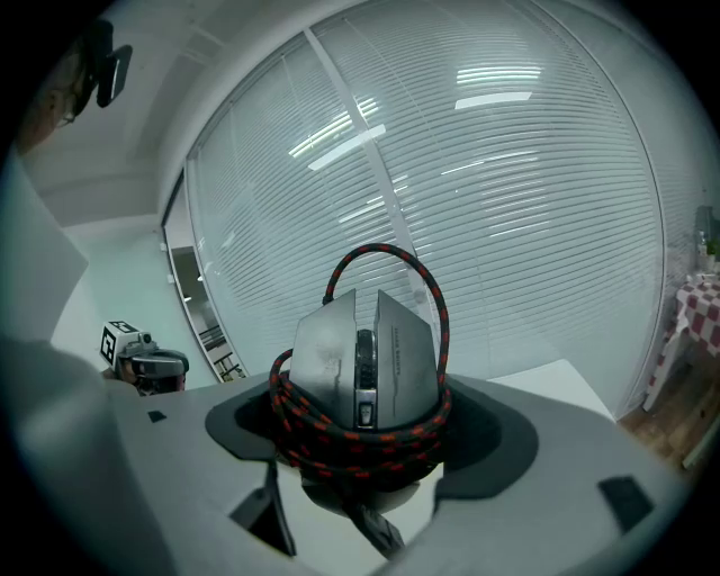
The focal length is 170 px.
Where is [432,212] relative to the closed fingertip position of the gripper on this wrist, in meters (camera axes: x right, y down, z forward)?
(0.217, -0.273, 0.345)

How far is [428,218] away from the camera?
0.460 meters

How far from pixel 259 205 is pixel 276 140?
0.301 meters

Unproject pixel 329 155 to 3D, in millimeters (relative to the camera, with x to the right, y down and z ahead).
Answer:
(-112, -462, 504)

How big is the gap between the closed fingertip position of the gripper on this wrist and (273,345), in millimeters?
909

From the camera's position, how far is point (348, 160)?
48.8 centimetres

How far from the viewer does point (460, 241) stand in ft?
1.465

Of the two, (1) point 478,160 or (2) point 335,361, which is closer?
(2) point 335,361

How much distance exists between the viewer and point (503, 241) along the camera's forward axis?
40.4 centimetres

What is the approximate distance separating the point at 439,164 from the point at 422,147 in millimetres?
75

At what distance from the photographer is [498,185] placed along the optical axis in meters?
0.368

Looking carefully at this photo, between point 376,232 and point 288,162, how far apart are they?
18.48 inches

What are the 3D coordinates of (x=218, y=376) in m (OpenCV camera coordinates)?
(-1.809, 1.135, 1.637)

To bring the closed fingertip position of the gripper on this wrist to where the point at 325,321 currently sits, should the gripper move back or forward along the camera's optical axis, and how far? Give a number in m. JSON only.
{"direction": "back", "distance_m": 0.024}

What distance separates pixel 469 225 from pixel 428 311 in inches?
11.51

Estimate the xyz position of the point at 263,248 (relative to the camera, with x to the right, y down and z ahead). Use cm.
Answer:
(-43.8, -17.7, 69.6)

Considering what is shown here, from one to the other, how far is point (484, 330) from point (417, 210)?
43.8 cm

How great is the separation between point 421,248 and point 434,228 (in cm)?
6.9

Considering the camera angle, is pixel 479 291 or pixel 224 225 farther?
pixel 224 225

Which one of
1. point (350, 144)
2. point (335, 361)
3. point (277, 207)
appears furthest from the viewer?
point (277, 207)

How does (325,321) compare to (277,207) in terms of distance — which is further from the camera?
(277,207)

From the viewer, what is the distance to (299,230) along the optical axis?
60.9 centimetres

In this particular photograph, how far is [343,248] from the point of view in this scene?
569 mm

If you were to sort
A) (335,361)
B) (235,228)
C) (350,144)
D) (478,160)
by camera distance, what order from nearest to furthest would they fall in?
1. (335,361)
2. (478,160)
3. (350,144)
4. (235,228)

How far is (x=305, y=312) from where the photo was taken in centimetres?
69.4

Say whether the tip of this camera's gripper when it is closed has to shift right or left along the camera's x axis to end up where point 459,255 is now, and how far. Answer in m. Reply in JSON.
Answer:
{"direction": "right", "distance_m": 0.299}

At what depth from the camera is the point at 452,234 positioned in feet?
1.474
